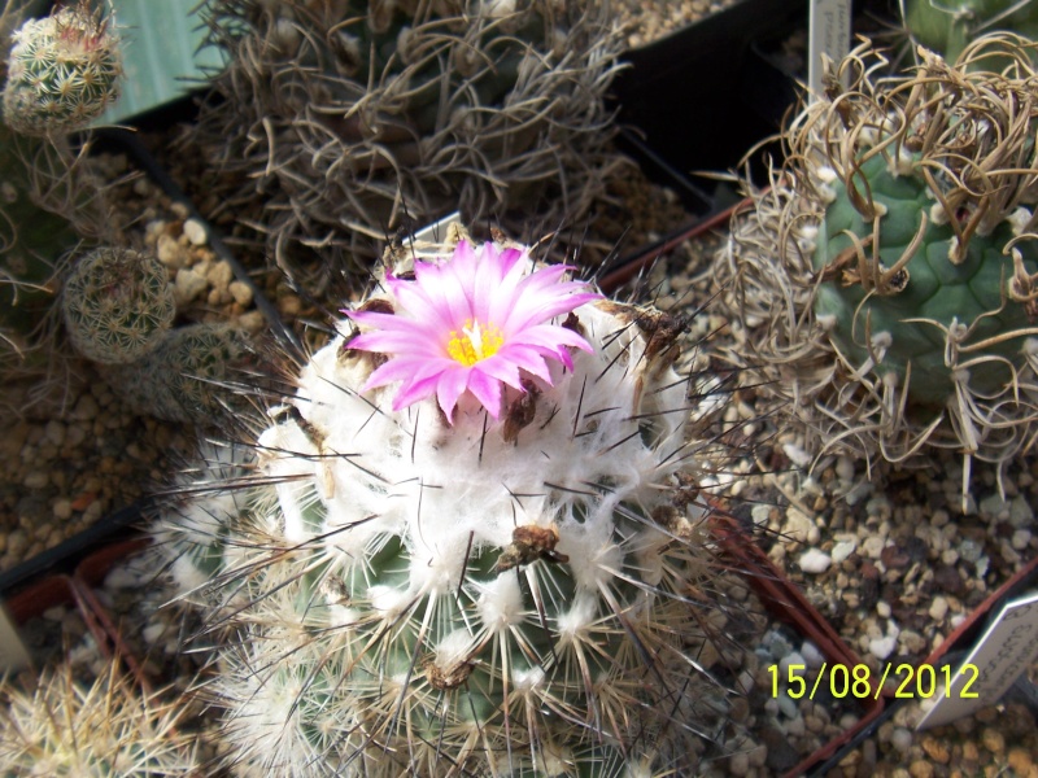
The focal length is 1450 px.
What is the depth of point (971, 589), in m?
0.264
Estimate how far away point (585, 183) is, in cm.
30.4
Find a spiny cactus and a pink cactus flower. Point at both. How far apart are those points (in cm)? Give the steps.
Spiny cactus: pixel (184, 372), depth ~ 25.1 cm
Pink cactus flower: pixel (471, 327), depth ~ 18.6 cm
Difference across the image ~ 5.2 cm
Depth difference = 25.1 - 18.6 = 6.5 cm
Straight-line distance = sqrt(difference across the image**2 + depth difference**2) = sqrt(5.2**2 + 6.5**2) = 8.3 cm
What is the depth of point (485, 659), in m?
0.188
